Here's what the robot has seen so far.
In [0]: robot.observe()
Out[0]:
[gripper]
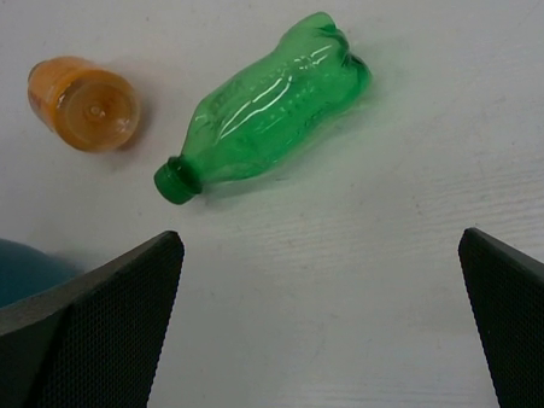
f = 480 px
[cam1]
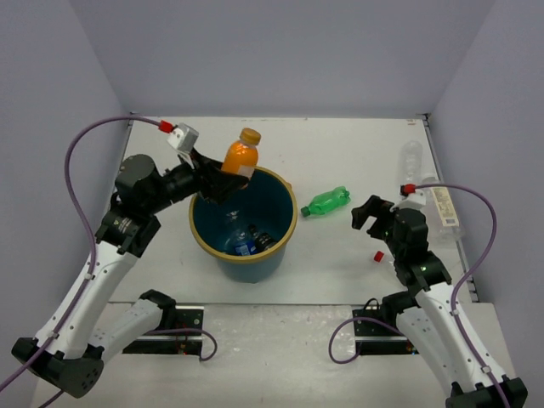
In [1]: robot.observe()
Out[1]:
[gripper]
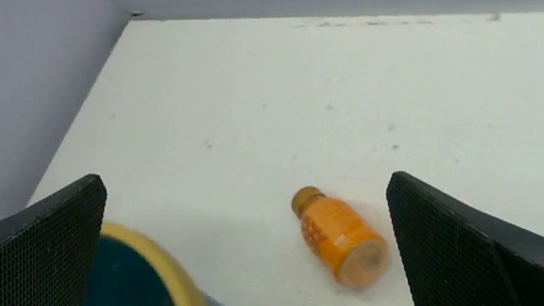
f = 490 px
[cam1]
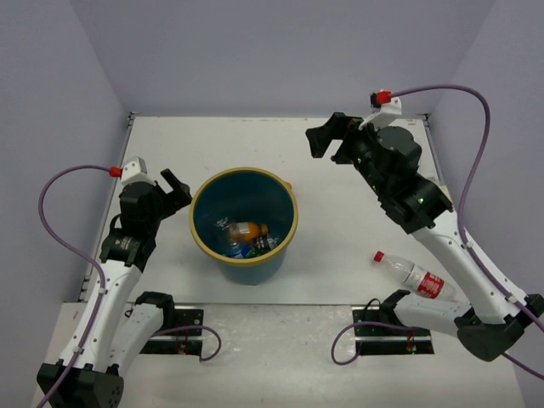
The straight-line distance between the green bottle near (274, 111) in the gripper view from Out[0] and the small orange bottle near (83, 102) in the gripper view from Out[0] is 15.0cm.
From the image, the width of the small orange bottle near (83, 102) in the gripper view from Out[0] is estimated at 5.9cm.
